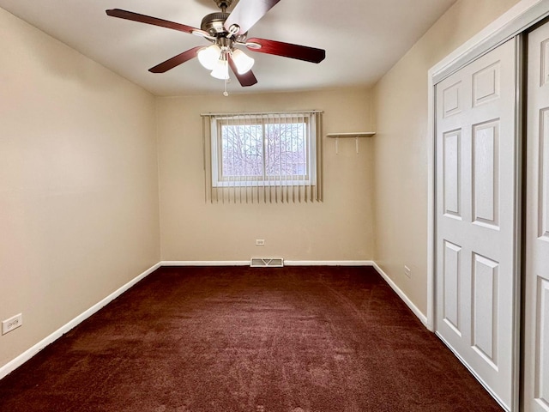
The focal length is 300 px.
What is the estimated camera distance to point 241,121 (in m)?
4.20

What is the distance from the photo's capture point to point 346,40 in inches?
102

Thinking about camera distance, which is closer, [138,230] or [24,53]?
[24,53]

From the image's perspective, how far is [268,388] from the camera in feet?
5.96

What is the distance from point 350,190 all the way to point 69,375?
3568 millimetres

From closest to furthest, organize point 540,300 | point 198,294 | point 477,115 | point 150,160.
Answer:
point 540,300, point 477,115, point 198,294, point 150,160

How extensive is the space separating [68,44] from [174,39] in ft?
3.00

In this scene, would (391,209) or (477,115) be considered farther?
(391,209)

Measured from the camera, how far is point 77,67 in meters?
2.70

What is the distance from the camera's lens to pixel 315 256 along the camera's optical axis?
4.32 metres

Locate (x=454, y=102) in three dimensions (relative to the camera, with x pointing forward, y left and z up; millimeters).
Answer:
(2051, -1227, 706)

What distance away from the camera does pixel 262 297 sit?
3236 mm

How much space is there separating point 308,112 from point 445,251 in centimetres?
261

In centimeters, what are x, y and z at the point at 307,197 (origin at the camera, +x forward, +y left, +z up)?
(423, -47, 11)

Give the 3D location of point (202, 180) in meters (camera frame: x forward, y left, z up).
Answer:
(4.33, 1.03, 0.36)

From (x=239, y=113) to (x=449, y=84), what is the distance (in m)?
2.71

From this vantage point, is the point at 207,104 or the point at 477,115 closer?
the point at 477,115

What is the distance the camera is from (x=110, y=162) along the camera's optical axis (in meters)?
3.19

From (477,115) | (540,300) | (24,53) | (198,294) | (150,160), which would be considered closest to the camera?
(540,300)

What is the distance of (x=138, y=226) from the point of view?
149 inches

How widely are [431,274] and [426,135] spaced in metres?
1.13

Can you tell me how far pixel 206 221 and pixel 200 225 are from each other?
0.11 m

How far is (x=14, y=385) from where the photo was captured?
187 cm
